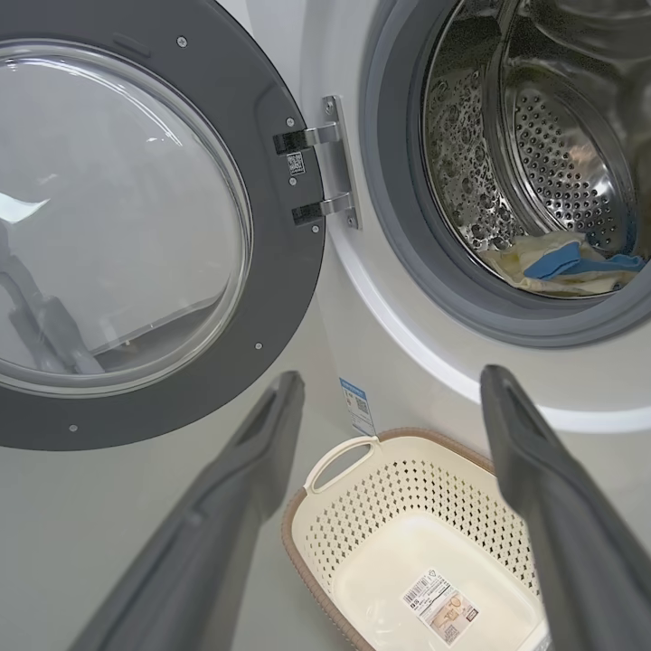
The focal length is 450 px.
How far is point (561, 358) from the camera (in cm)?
40.1
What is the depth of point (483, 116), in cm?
64.2
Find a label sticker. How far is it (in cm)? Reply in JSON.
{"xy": [440, 604], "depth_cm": 51.2}
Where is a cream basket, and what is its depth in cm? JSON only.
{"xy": [404, 518], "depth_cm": 61.3}
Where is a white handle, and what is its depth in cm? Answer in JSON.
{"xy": [360, 441], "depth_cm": 55.7}
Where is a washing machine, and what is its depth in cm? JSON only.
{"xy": [372, 156], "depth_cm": 45.0}
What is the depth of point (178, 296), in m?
0.43
